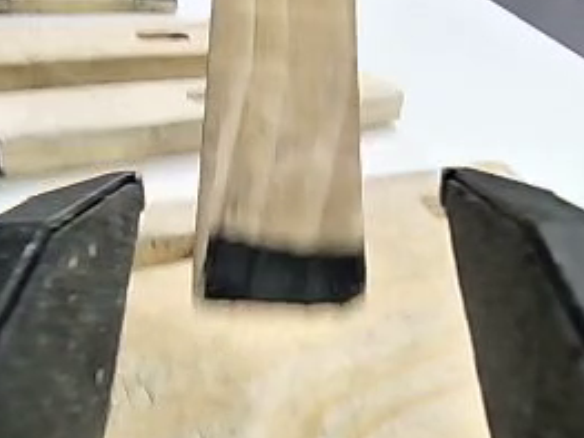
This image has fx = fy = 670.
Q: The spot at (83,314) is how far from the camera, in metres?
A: 0.080 metres.
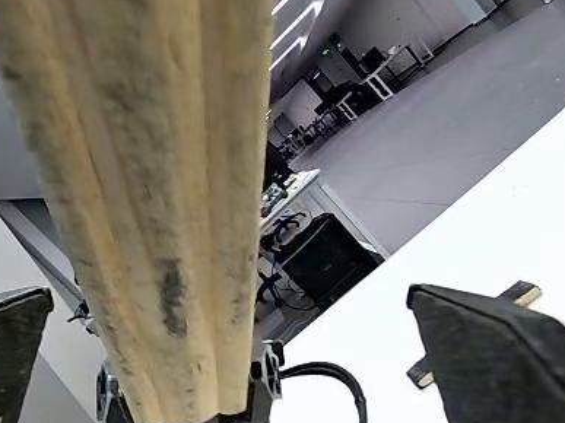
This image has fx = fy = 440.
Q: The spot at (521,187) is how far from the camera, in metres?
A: 0.619 metres.
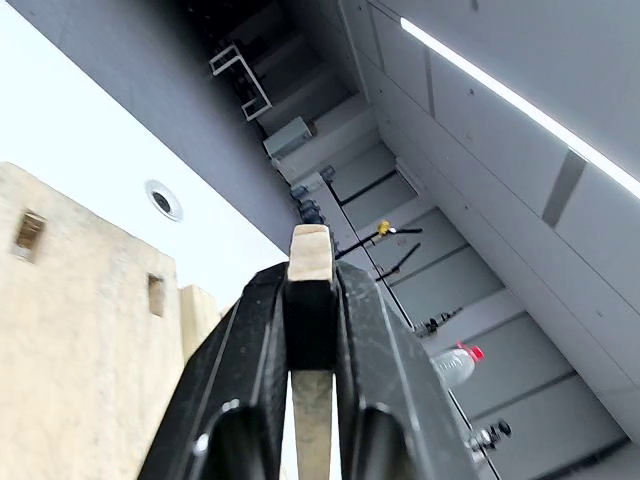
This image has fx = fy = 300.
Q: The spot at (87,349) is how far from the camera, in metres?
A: 0.169 metres.
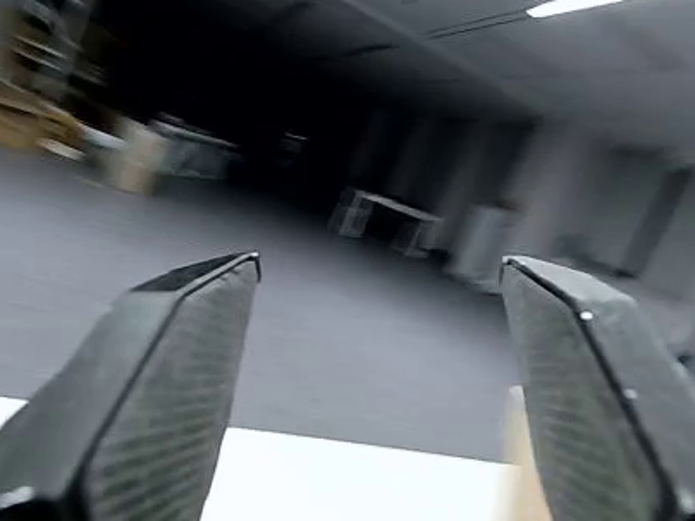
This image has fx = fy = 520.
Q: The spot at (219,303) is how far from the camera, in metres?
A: 0.084 metres.
